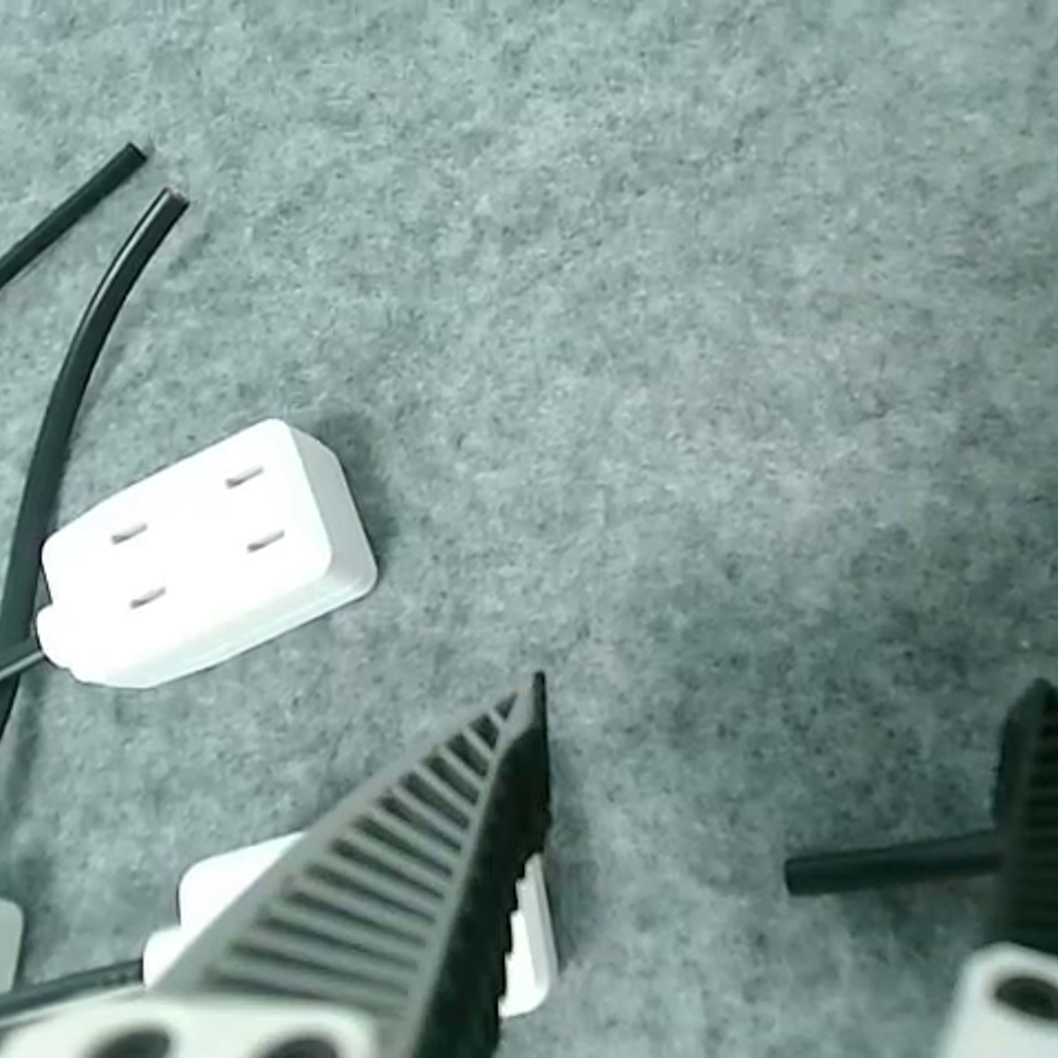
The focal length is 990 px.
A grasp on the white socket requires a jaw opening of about 1.3 inches.
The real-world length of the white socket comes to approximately 2.3 inches.
